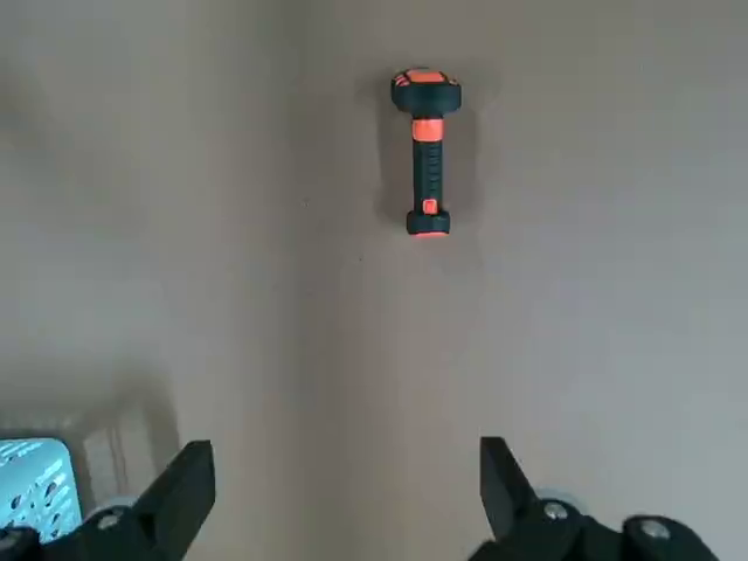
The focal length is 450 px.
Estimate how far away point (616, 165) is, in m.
0.543
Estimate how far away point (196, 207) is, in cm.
55.7
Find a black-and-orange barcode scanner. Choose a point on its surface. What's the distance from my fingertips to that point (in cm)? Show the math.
Where the fingertips would meet: pixel (350, 441), depth ~ 15.6 cm
Black-and-orange barcode scanner: pixel (427, 94), depth ~ 45.2 cm
Forward = object depth - fingertip depth = 45.2 - 15.6 = 29.6 cm
Right of the fingertips ~ 6.0 cm
Down from the fingertips ~ -24.3 cm
Distance = sqrt(forward**2 + right**2 + down**2) = sqrt(29.6**2 + 6.0**2 + (-24.3)**2) = 38.8 cm
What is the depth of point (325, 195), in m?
0.553
